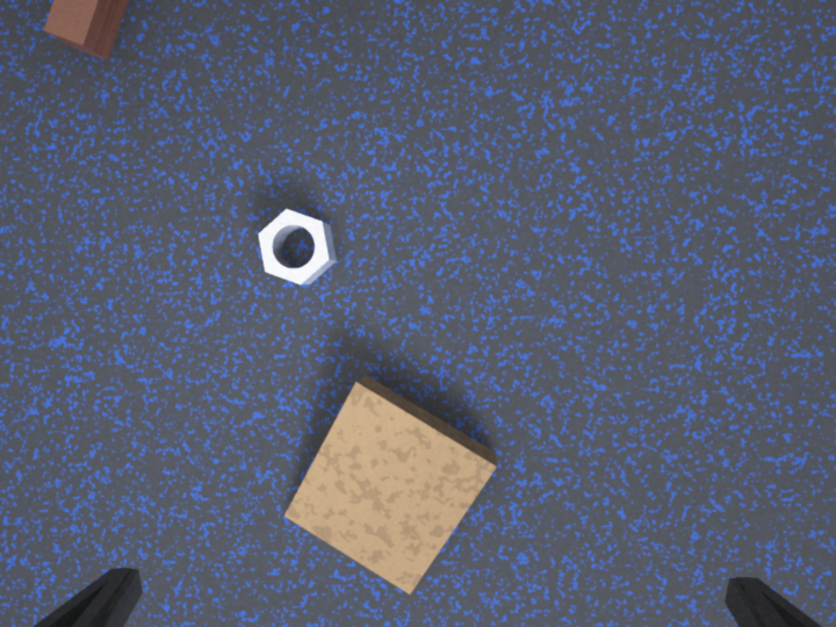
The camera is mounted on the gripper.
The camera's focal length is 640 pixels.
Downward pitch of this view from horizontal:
84°
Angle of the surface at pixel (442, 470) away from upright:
74°
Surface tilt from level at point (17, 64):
0°
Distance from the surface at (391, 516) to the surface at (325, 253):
3 in
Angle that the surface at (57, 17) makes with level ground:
0°
